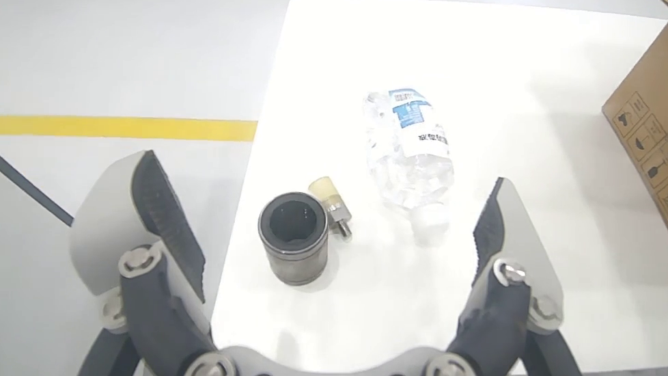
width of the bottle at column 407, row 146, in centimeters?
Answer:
7.9 cm
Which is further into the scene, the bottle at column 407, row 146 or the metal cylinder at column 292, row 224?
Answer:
the bottle
